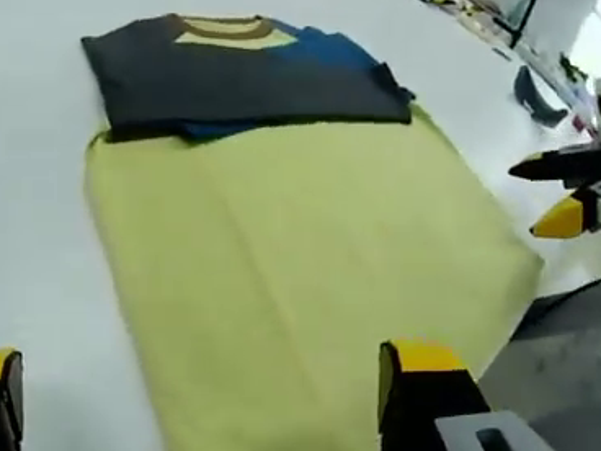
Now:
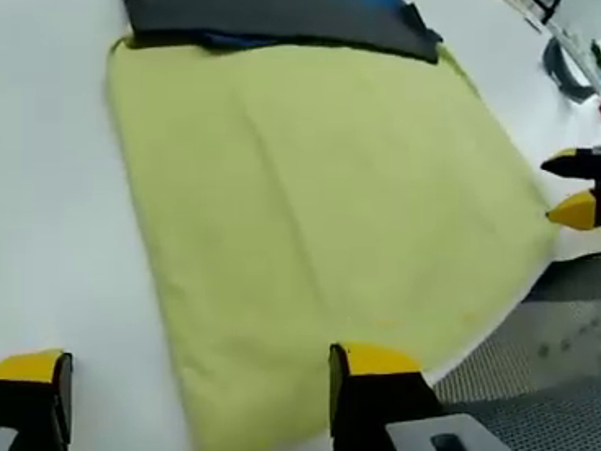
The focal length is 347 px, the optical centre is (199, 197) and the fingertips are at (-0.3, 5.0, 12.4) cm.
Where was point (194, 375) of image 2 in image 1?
out of view
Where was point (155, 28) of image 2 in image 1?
[132, 121]
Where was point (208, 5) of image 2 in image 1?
[183, 90]
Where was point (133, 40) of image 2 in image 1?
[110, 133]
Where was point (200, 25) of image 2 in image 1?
[176, 114]
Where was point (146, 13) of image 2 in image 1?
[122, 104]
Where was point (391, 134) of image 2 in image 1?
[367, 211]
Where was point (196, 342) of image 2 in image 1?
[192, 437]
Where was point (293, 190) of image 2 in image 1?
[274, 284]
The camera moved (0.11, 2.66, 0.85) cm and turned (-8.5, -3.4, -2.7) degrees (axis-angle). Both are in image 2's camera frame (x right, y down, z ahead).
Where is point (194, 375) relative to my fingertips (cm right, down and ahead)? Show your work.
Same point in image 1: out of view, so can't triangulate
Estimated depth ≈ 12.7 cm
Right of the camera ≈ -0.2 cm
Down from the camera ≈ 7.2 cm
Offset = (right, down, depth) - fingertips = (-0.2, 7.2, 12.7) - (-0.3, 5.0, 12.4) = (0.1, 2.2, 0.3) cm
Would the fingertips close on that exact spot? no
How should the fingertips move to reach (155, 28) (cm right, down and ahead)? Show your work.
Same point in image 1: (132, 121)
Lens distortion: too large to triangulate
Estimated depth ≈ 21.3 cm
Right of the camera ≈ -2.9 cm
Down from the camera ≈ -11.4 cm
Offset = (right, down, depth) - fingertips = (-2.9, -11.4, 21.3) - (-0.3, 5.0, 12.4) = (-2.6, -16.4, 8.9) cm
Would the fingertips close on that exact spot? no
